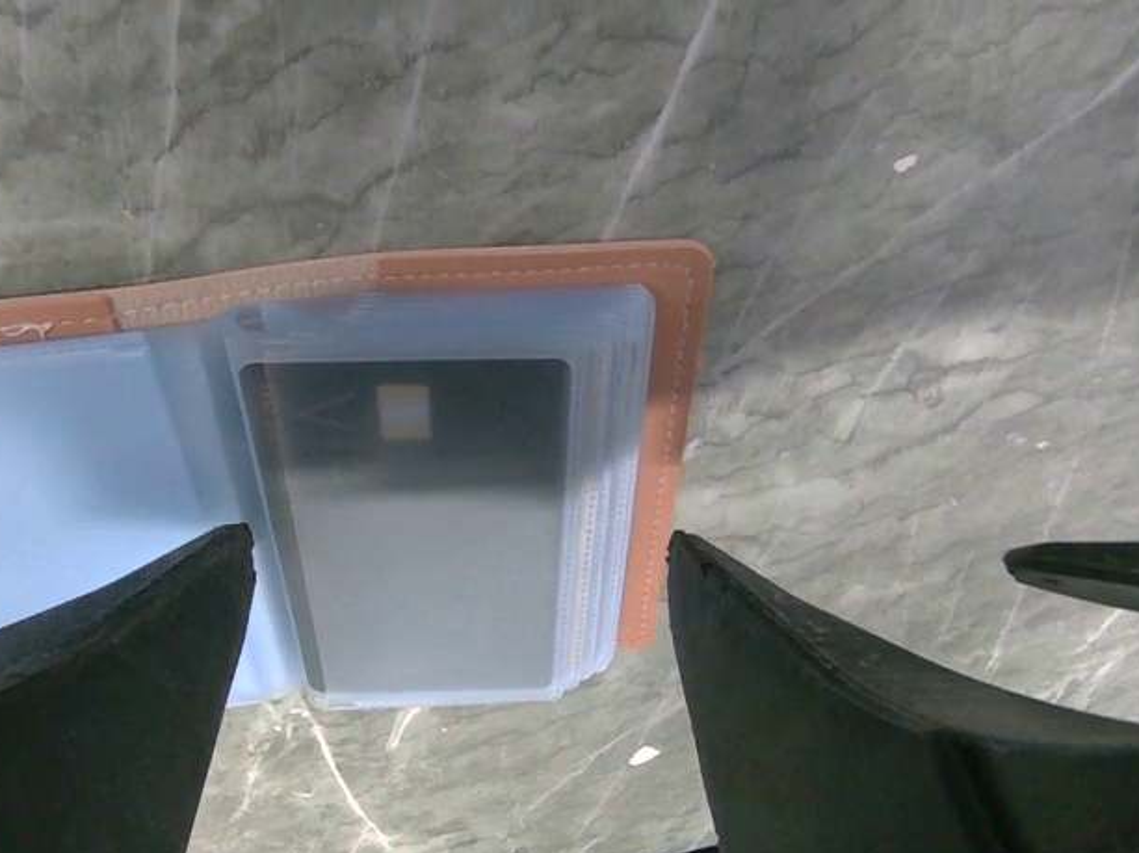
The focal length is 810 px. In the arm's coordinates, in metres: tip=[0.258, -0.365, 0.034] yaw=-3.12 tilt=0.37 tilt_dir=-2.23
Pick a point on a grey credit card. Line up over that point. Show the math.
Grey credit card: pixel (413, 450)
Spot straight below the gripper: (455, 538)
Offset right in the picture ≈ -0.007 m
Offset up in the picture ≈ 0.021 m
Picture right, in the arm's axes = (cos(yaw), sin(yaw)) = (cos(-3.12), sin(-3.12)) = (-1.000, -0.022)
Picture up, in the arm's axes = (-sin(yaw), cos(yaw)) = (0.022, -1.000)
Move = offset right × picture right + offset up × picture up = -0.007 × (-1.000, -0.022) + 0.021 × (0.022, -1.000) = (0.007, -0.021) m
Target = tip + move = (0.258, -0.365) + (0.007, -0.021) = (0.265, -0.386) m
Length of the move = √(0.007² + (-0.021)²) = 0.022 m
Already lined up (within 0.02 m)? 0.022 ≥ 0.02, so no
